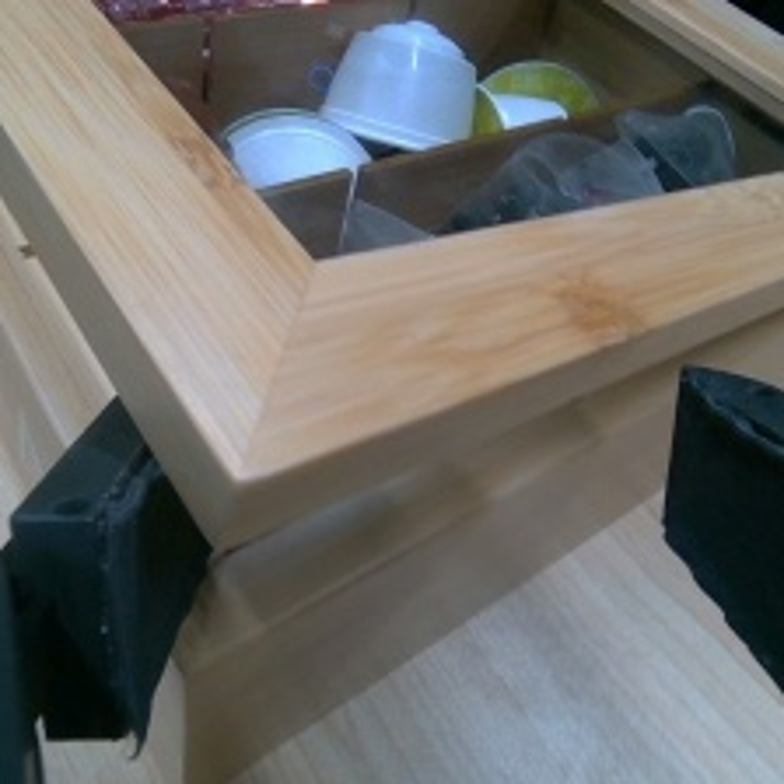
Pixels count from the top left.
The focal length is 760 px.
Tell me if the white cup near (404, 89) is wider than 5 centimetres. Return a boolean.
False
How much distance separates the camera from the white cup near (404, 89)? Tell me briefly.
Approximately 20.8 centimetres.
